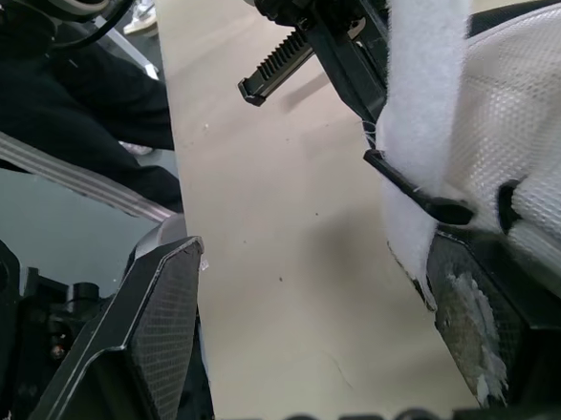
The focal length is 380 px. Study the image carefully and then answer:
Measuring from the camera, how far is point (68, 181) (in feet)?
2.776

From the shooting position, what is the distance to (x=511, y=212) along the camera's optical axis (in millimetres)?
73

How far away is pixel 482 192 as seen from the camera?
0.261ft

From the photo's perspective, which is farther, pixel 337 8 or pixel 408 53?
pixel 337 8

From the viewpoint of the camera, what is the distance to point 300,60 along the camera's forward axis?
165 millimetres

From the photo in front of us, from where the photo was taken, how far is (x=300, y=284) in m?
0.154

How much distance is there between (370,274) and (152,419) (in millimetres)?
94

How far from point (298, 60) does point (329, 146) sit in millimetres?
41

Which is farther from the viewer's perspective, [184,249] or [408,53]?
[184,249]

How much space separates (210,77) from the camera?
0.828 ft

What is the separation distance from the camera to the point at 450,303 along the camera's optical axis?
0.080m

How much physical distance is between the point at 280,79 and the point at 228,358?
126 mm

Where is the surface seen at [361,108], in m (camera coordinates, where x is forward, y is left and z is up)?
(0.122, -0.027, 0.033)

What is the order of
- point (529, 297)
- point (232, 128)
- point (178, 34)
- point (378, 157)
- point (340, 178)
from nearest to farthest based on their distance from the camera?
1. point (529, 297)
2. point (378, 157)
3. point (340, 178)
4. point (232, 128)
5. point (178, 34)

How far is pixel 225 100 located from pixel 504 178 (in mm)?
188

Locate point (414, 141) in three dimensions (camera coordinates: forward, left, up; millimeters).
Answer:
(80, -29, 15)

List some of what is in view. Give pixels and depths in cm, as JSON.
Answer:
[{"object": "hanging strap", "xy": [421, 97], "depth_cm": 7.3}]

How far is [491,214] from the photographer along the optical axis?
77 millimetres
